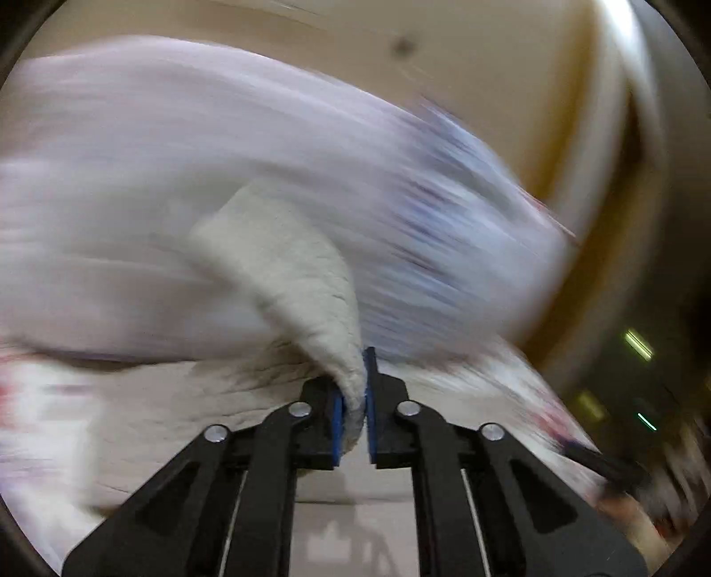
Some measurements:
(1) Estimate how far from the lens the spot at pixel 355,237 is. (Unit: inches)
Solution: ~10.7 in
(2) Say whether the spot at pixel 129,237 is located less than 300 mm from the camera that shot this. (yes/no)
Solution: yes
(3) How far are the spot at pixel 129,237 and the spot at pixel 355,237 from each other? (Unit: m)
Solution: ~0.211 m
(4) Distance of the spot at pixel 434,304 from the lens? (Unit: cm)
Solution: ~38.9 cm
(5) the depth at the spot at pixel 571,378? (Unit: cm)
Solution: ~124.4 cm
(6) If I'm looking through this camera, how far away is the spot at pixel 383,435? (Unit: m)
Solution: ~0.069 m
